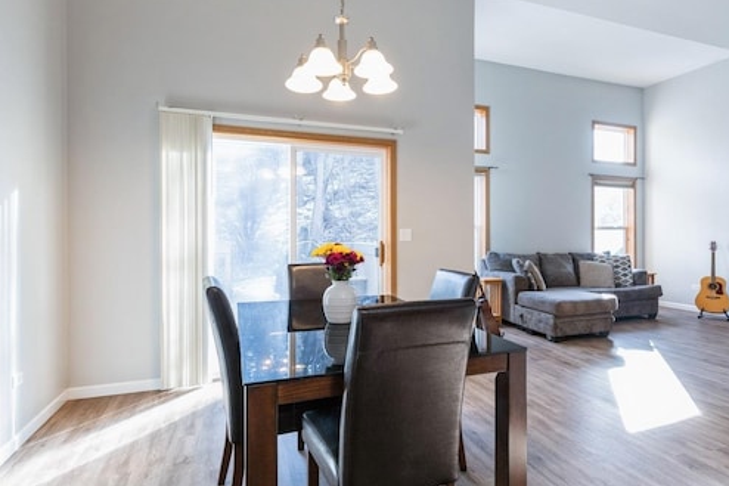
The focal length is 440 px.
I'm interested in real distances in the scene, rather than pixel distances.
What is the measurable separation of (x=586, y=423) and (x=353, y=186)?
105 inches

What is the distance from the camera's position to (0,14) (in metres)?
2.50

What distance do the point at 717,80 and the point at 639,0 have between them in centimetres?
245

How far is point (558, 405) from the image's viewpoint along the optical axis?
300cm

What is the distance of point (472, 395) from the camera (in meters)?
3.27

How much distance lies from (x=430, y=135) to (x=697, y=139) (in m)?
4.79

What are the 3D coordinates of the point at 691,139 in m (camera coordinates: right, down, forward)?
(5.00, -1.58, 6.23)

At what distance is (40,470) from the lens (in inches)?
96.1

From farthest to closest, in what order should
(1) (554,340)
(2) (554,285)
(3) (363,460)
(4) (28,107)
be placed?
(2) (554,285)
(1) (554,340)
(4) (28,107)
(3) (363,460)

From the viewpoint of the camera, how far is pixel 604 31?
5072 millimetres

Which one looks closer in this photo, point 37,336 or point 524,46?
point 37,336

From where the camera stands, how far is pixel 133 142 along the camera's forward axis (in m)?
3.44

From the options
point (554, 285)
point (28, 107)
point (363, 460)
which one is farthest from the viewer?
point (554, 285)

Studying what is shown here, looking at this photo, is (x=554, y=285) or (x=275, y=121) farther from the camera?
(x=554, y=285)

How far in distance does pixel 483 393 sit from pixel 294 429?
5.86ft

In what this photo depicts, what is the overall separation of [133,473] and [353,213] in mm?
2537

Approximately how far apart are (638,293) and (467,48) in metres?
3.98

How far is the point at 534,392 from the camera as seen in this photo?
3.26 metres

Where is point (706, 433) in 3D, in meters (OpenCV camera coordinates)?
(2.08, 1.16, 2.50)

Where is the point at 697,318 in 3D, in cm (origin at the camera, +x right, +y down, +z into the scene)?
(462, 104, 568)

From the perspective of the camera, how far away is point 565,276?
5.94m

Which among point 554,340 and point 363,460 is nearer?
point 363,460

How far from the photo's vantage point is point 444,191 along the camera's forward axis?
4.31 meters
